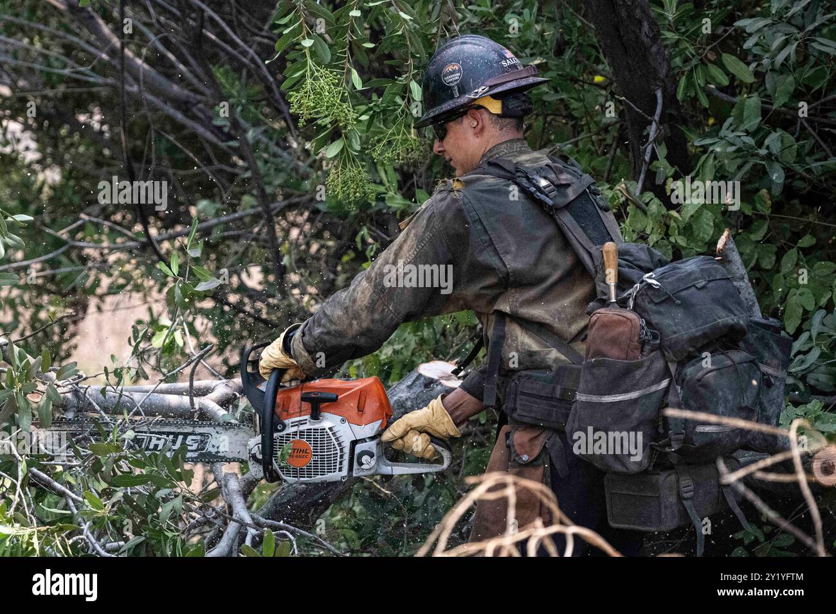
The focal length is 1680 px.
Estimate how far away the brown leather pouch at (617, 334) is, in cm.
472.3
